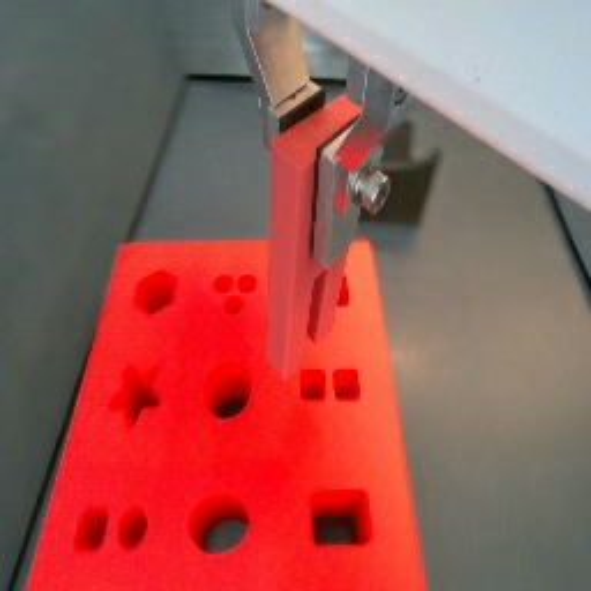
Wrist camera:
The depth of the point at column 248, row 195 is 44 centimeters.
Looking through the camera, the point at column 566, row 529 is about 27 centimeters away.
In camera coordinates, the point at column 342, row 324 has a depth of 29 centimeters.
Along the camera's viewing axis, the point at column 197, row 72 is 56 centimeters out.
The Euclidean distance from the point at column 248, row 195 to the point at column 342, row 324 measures 21 centimeters.
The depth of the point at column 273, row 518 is 22 centimeters.
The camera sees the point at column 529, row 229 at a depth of 41 centimeters.
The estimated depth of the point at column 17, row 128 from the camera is 33 centimeters.
